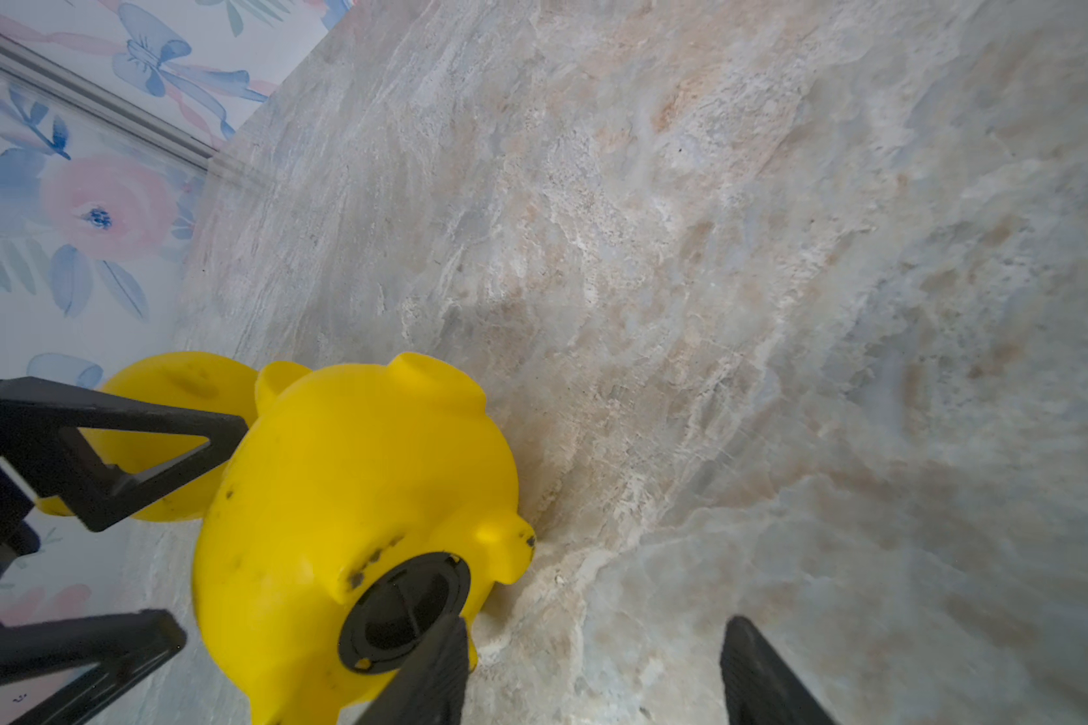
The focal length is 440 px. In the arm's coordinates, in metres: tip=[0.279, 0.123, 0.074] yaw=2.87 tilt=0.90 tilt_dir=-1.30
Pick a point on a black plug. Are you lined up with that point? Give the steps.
Black plug: pixel (399, 609)
Going straight down, the gripper lands at: (710, 599)
Offset right in the image ≈ -0.077 m
Offset up in the image ≈ -0.002 m
Image right, in the arm's axes = (cos(yaw), sin(yaw)) = (cos(2.87), sin(2.87)) = (-0.963, 0.268)
Image up, in the arm's axes = (-sin(yaw), cos(yaw)) = (-0.268, -0.963)
Move = offset right × image right + offset up × image up = -0.077 × (-0.963, 0.268) + (-0.002) × (-0.268, -0.963) = (0.075, -0.019) m
New position = tip + move = (0.279, 0.123) + (0.075, -0.019) = (0.354, 0.104) m
Length of the move = √(0.075² + (-0.019)²) = 0.077 m
Lined up (within 0.02 m)? 0.077 ≥ 0.02, so no
